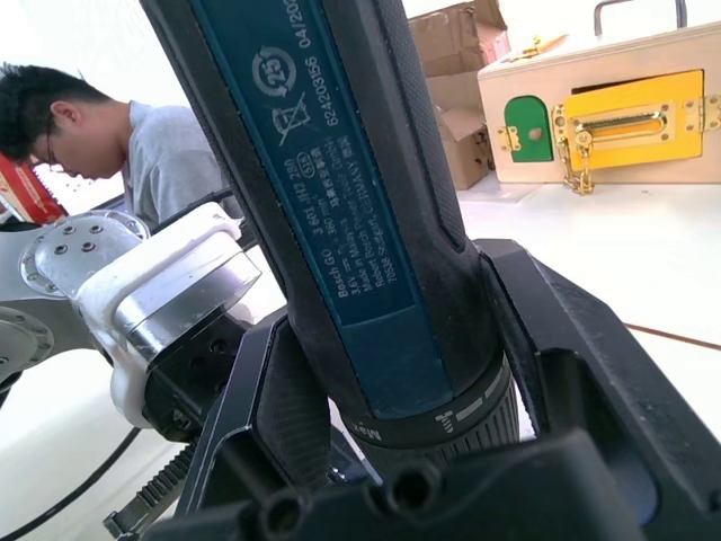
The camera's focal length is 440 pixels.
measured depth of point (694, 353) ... 9 inches.
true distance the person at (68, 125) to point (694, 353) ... 40 inches.
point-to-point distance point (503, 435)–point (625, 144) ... 15 inches.
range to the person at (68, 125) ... 33 inches.
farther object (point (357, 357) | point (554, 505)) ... Point (357, 357).
